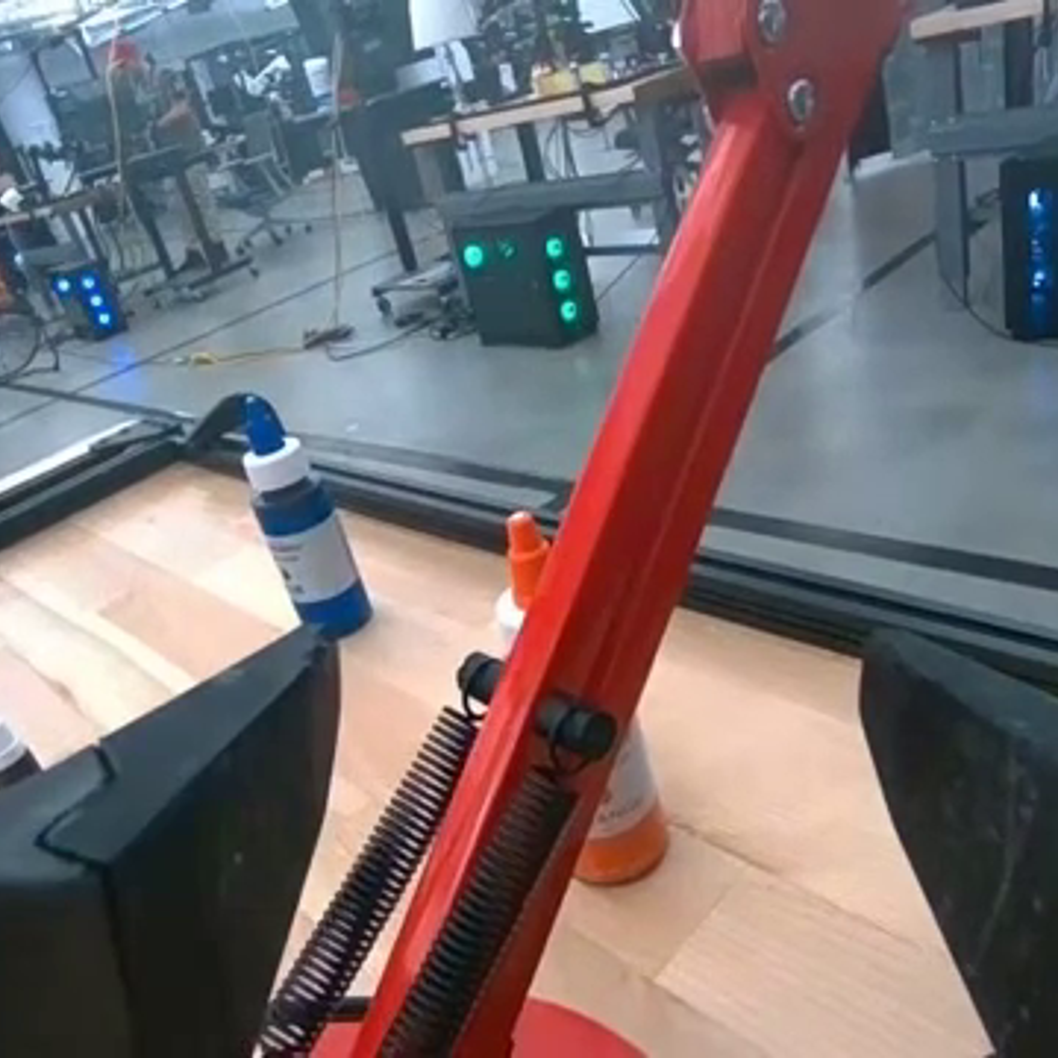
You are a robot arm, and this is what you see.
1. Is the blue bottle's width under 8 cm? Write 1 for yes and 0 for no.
1
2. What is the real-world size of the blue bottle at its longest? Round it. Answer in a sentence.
Taking its longest dimension, the blue bottle measures about 12 cm.
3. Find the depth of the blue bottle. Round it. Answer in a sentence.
The z-distance from the camera to the blue bottle is 43 cm.
